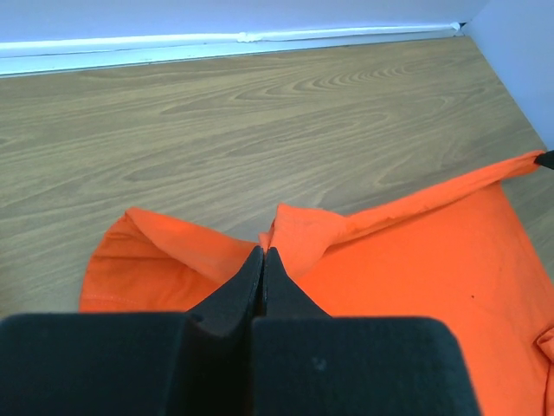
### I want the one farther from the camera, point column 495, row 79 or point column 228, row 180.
Point column 495, row 79

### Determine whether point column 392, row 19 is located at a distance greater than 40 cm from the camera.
Yep

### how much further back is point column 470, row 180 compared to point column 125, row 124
12.5 cm

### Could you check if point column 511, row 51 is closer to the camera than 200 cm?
Yep

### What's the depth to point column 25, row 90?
34.3 cm

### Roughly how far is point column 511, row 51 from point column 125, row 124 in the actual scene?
76.7 cm

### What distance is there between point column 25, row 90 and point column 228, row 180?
22.4 cm

